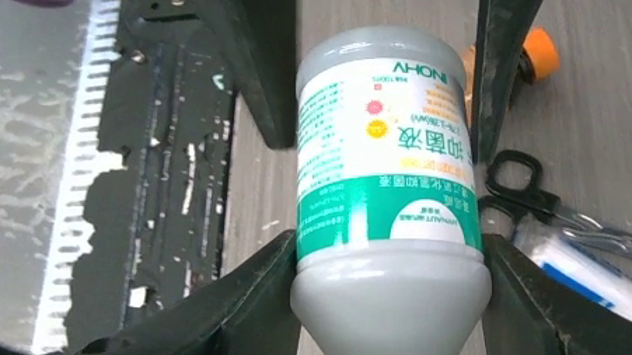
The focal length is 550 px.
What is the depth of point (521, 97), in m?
0.350
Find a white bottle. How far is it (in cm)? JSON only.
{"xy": [394, 285], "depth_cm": 10.6}
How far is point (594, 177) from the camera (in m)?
0.327
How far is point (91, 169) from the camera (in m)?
0.390
